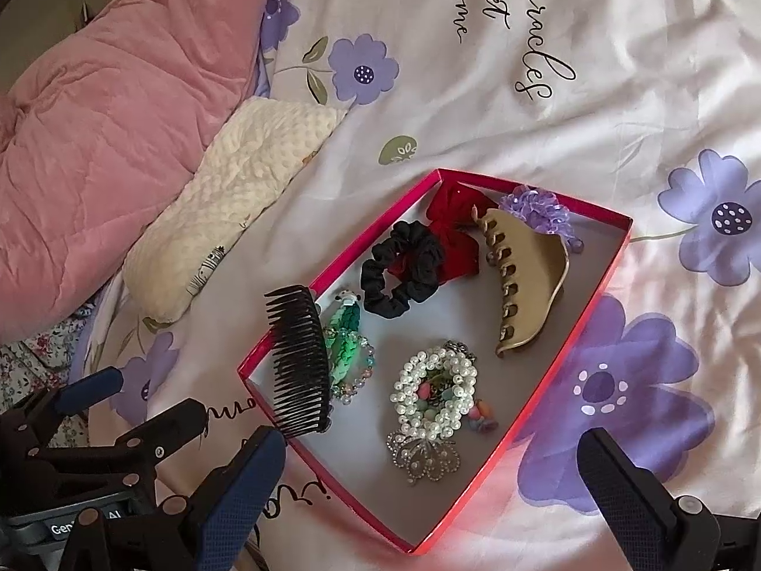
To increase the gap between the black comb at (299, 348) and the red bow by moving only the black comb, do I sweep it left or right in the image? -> left
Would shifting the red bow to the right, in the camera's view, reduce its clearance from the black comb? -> no
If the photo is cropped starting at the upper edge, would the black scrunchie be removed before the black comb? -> yes
